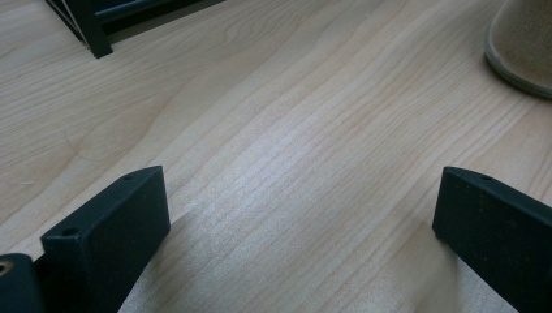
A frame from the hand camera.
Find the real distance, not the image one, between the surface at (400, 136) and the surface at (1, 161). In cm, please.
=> Approx. 14.0 cm
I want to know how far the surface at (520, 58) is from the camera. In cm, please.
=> Approx. 11.3 cm
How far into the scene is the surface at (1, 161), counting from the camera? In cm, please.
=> Approx. 9.7 cm
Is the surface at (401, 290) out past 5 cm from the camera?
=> Yes
